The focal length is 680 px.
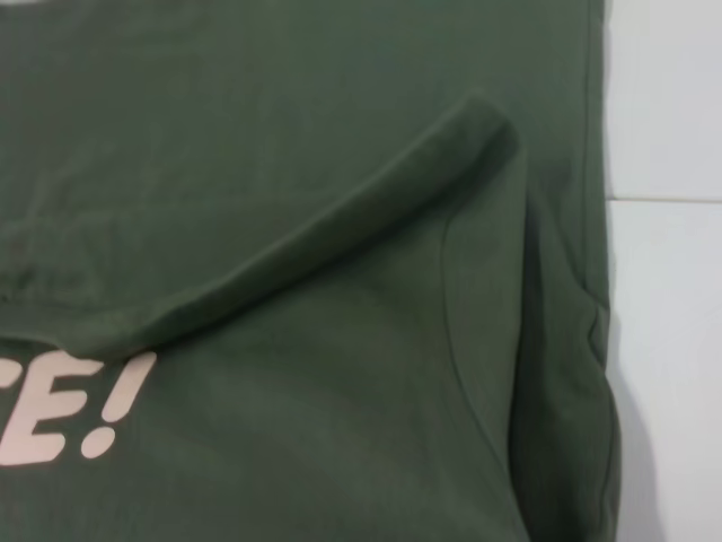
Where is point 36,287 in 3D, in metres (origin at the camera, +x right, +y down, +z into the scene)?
(-0.157, 0.007, 0.327)

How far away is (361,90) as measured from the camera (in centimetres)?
37.5

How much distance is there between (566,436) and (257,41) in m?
0.31

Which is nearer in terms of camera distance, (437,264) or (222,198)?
(437,264)

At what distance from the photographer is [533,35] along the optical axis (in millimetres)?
376

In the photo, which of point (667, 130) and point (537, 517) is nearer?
point (537, 517)

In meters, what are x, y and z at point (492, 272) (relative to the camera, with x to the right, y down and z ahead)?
(0.050, 0.000, 0.275)

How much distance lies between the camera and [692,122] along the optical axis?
31.6 cm

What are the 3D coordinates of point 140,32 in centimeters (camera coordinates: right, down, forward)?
(-15.0, -15.9, 45.7)

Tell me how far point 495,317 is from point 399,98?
153 millimetres

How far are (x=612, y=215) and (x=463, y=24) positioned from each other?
6.49 inches

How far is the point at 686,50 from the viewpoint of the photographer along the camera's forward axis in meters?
0.35

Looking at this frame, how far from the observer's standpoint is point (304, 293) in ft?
0.97

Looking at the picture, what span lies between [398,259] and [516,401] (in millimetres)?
81

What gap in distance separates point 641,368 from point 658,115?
0.451 ft

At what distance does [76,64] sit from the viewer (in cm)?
44.7

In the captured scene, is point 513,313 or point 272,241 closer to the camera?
point 513,313

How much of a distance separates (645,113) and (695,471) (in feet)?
0.57

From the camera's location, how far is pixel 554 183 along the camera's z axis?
0.31 m

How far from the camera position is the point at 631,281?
269 mm

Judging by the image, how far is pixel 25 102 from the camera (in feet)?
1.41

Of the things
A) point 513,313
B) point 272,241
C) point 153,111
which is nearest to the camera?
point 513,313

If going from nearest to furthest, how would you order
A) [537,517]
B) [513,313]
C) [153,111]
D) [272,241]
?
[537,517]
[513,313]
[272,241]
[153,111]
